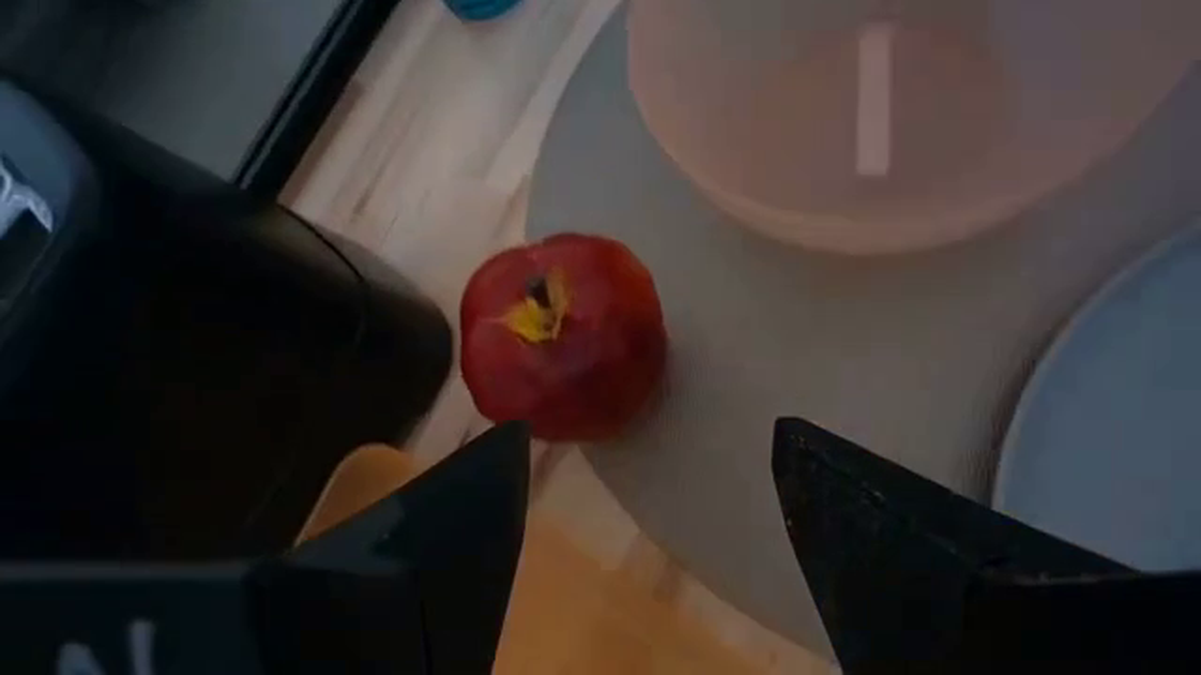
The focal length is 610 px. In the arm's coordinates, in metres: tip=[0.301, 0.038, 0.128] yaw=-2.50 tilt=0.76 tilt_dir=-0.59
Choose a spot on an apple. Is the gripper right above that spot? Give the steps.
Apple: at (560, 334)
Where the gripper would land: (741, 512)
Offset right in the picture ≈ -0.044 m
Offset up in the picture ≈ 0.048 m
Picture right, in the arm's axes = (cos(yaw), sin(yaw)) = (cos(-2.50), sin(-2.50)) = (-0.801, -0.598)
Picture up, in the arm's axes = (-sin(yaw), cos(yaw)) = (0.598, -0.801)
Move = offset right × picture right + offset up × picture up = -0.044 × (-0.801, -0.598) + 0.048 × (0.598, -0.801) = (0.064, -0.012) m
Target = tip + move = (0.301, 0.038) + (0.064, -0.012) = (0.365, 0.026) m
Distance to move = √(0.064² + (-0.012)²) = 0.065 m
Lined up (within 0.02 m)? 0.065 ≥ 0.02, so no
